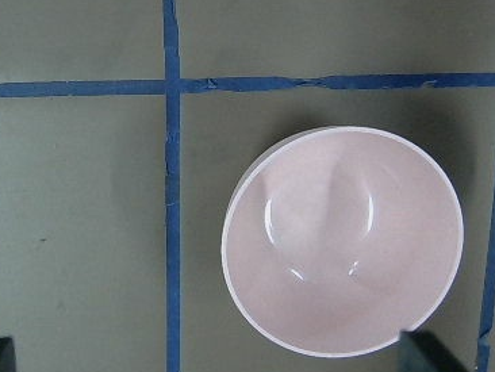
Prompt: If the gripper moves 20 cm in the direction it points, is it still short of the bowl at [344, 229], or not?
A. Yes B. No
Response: A

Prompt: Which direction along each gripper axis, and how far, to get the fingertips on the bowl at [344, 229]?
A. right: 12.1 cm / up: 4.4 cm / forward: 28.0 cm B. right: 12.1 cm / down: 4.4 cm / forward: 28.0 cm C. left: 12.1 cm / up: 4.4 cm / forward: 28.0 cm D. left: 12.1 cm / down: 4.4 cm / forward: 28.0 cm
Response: B

